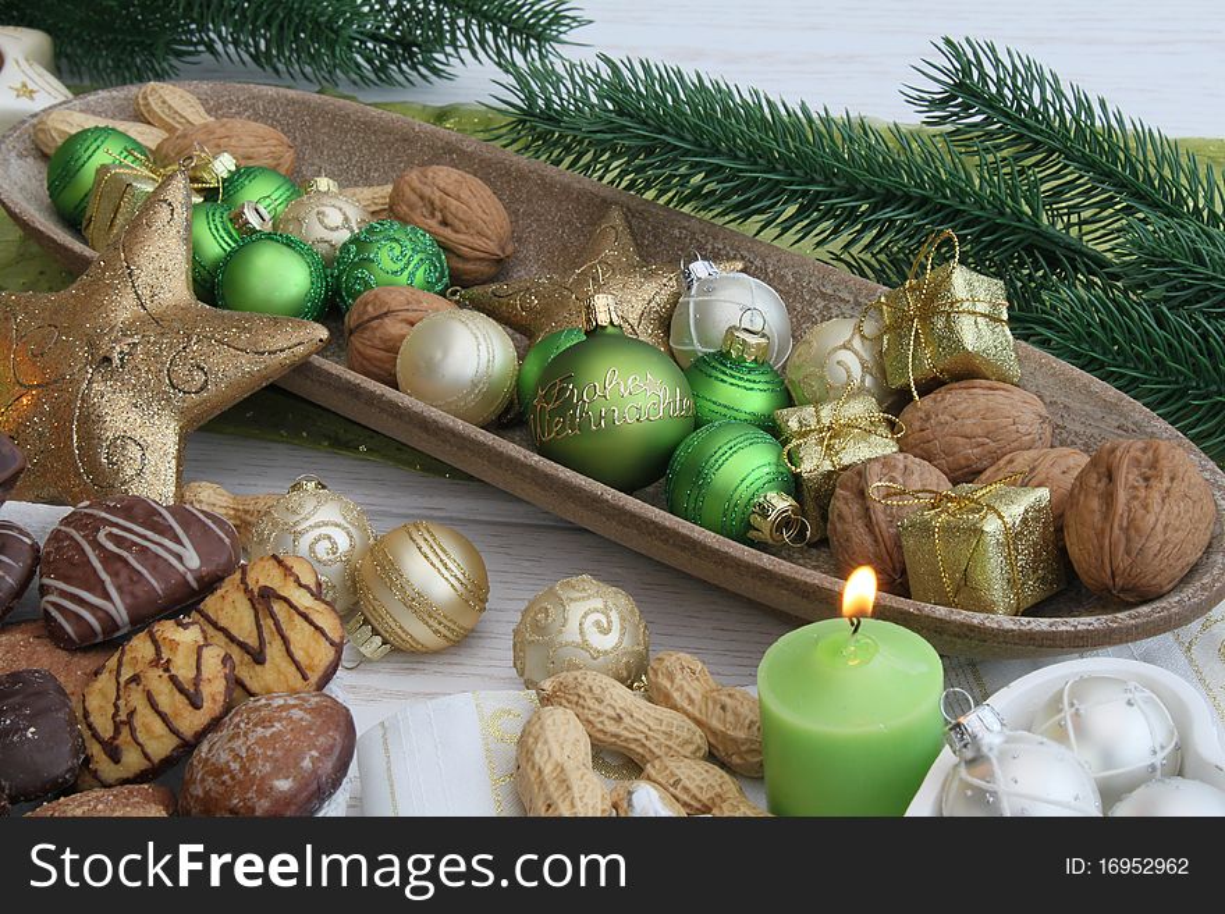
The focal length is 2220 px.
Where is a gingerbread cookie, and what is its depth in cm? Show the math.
Pixel: (128, 565)
Opposite edges: (39, 597), (233, 529)
Size in the image = sqrt((233 - 39)**2 + (597 - 529)**2) = 206 px
Actual size ~ 5.5 cm
Depth = focal length * actual size / size in the image = 2220 * 5.5 / 206 = 59.3 cm
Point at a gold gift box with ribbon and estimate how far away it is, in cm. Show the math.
Pixel: (979, 546)
Opposite edges: (870, 494), (1062, 568)
Size in the image = sqrt((1062 - 870)**2 + (568 - 494)**2) = 206 px
Actual size ~ 5.7 cm
Depth = focal length * actual size / size in the image = 2220 * 5.7 / 206 = 61.4 cm
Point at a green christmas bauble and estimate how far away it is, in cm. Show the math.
Pixel: (611, 406)
Opposite edges: (596, 297), (642, 487)
Size in the image = sqrt((642 - 596)**2 + (487 - 297)**2) = 195 px
Actual size ~ 6.0 cm
Depth = focal length * actual size / size in the image = 2220 * 6.0 / 195 = 68.3 cm
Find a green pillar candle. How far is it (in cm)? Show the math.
Pixel: (848, 718)
Opposite edges: (813, 814), (883, 621)
Size in the image = sqrt((883 - 813)**2 + (814 - 621)**2) = 205 px
Actual size ~ 5.1 cm
Depth = focal length * actual size / size in the image = 2220 * 5.1 / 205 = 55.2 cm
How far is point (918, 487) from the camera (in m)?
0.639
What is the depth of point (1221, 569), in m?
0.618
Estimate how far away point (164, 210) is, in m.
0.730
